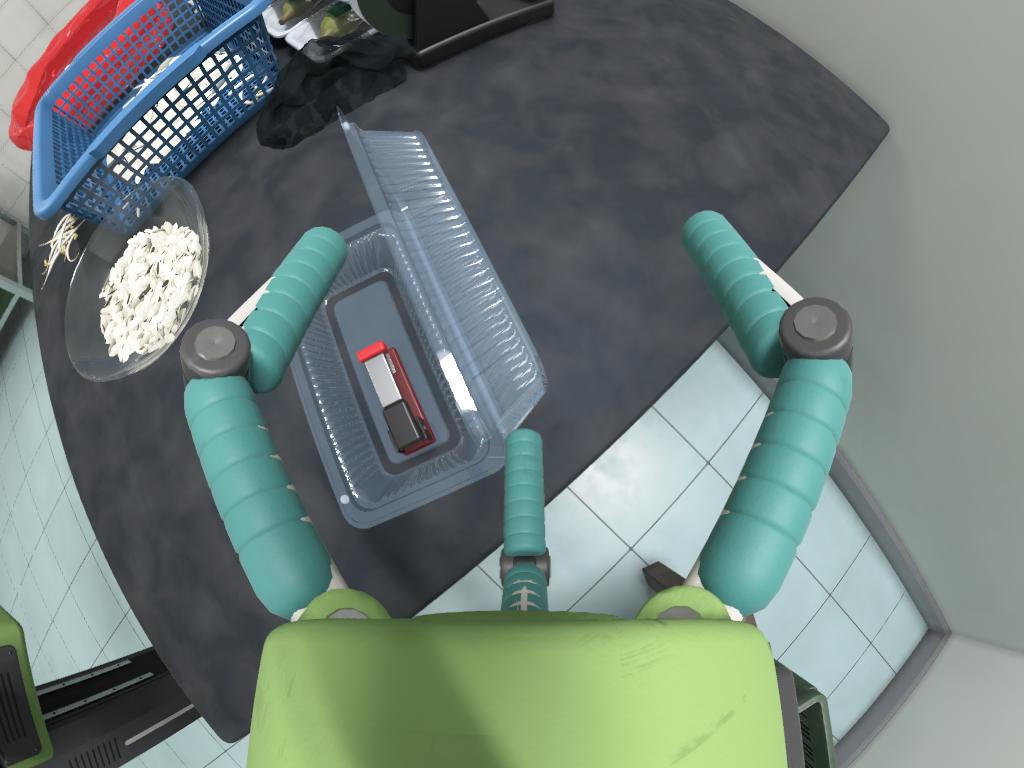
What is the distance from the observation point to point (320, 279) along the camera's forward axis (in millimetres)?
94

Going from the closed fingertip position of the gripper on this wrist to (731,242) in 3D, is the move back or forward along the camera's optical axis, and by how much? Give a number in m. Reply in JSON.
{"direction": "back", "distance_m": 0.040}

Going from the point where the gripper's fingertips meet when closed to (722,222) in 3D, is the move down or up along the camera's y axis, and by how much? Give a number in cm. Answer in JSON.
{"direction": "up", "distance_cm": 2.0}

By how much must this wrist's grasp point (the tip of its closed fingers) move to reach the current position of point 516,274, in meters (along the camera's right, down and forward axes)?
(0.001, -0.053, 0.159)

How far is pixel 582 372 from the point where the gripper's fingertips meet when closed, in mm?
151

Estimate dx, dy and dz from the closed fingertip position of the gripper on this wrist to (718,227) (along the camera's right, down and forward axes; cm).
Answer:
(4.7, -1.7, -3.6)

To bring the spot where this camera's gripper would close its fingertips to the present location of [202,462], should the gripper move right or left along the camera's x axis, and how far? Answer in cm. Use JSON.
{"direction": "left", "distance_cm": 5.2}

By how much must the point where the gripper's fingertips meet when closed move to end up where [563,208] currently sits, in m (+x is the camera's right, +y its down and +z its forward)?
(0.035, -0.104, 0.168)

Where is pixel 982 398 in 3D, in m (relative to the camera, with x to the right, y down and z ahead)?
(0.734, 0.023, 0.420)

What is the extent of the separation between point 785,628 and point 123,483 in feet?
4.33

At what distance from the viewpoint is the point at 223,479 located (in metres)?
0.06

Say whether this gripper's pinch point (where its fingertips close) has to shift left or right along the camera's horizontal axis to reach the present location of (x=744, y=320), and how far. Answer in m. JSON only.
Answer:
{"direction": "right", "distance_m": 0.042}

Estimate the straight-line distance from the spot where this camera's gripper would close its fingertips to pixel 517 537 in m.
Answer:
0.07

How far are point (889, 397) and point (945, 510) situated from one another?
330mm

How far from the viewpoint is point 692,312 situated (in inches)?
10.96

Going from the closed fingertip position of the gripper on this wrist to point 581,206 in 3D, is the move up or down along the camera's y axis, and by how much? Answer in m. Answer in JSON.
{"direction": "up", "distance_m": 0.106}

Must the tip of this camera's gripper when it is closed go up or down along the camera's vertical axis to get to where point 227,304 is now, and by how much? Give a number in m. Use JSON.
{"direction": "up", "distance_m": 0.042}

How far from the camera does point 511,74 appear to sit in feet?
1.08

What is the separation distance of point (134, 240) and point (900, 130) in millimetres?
824

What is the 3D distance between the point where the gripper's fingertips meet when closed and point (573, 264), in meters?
0.17
